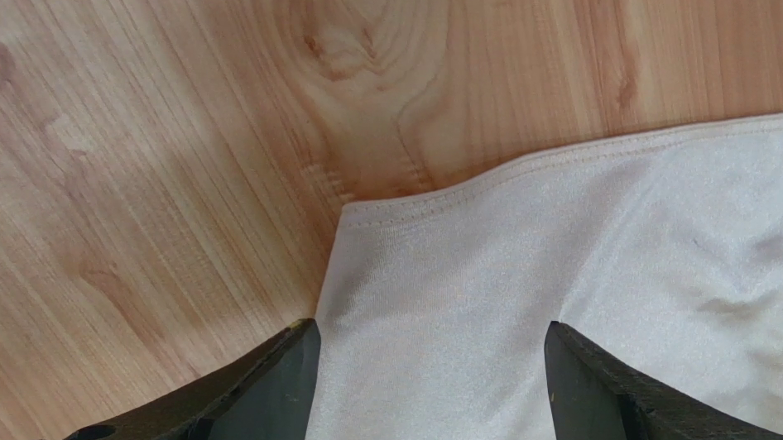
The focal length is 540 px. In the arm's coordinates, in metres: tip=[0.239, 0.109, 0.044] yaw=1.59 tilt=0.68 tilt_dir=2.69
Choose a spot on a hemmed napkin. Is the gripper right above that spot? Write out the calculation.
Hemmed napkin: at (642, 287)
Spot straight below the gripper: (394, 294)
Error right in the image ≈ 0.105 m
Error up in the image ≈ -0.009 m
Image right, in the arm's axes = (cos(yaw), sin(yaw)) = (cos(1.59), sin(1.59)) = (-0.019, 1.000)
Image up, in the arm's axes = (-sin(yaw), cos(yaw)) = (-1.000, -0.019)
Move = error right · image right + error up · image up = 0.105 · (-0.019, 1.000) + (-0.009) · (-1.000, -0.019) = (0.007, 0.105) m
Goal = tip + move = (0.239, 0.109) + (0.007, 0.105) = (0.246, 0.214) m
Length of the move = √(0.007² + 0.105²) = 0.105 m
Lined up (within 0.02 m)? 0.105 ≥ 0.02, so no
